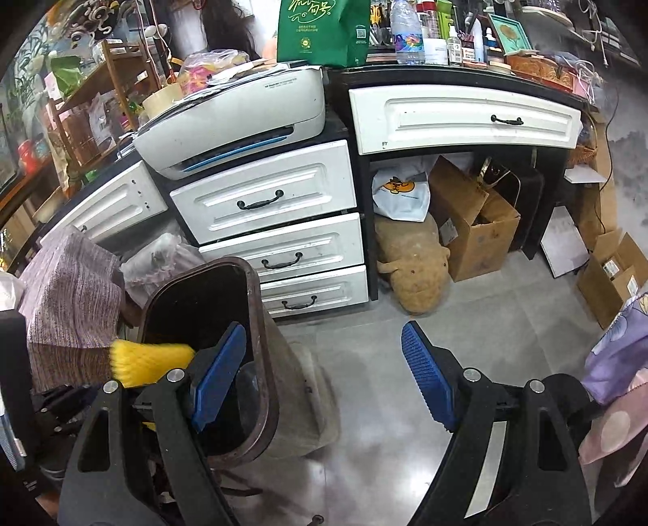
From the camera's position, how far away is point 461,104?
0.403 m

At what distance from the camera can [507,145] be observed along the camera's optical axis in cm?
46.7

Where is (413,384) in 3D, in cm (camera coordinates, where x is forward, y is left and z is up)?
(65.5, -26.6, -36.9)

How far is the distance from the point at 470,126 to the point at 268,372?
614 mm

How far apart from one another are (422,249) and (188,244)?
2.261ft

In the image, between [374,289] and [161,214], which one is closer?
[161,214]

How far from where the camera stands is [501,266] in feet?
2.836

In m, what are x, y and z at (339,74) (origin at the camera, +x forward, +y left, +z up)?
(0.381, -0.028, 0.363)

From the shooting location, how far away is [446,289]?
2.815ft

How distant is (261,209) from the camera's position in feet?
1.857

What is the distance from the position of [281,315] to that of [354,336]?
259 millimetres

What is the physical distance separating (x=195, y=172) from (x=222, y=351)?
0.516 m

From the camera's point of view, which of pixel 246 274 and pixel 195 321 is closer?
pixel 246 274

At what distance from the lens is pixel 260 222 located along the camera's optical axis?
23.20 inches

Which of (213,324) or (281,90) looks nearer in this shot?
(281,90)

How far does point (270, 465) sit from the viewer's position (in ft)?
1.791

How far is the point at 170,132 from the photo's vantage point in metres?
0.369

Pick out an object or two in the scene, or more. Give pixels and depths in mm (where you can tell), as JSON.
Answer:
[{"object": "desk", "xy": [466, 77], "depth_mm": 356}, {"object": "cloth", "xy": [69, 304]}, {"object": "yellow net", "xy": [150, 362]}, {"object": "printer", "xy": [243, 117], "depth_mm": 379}]
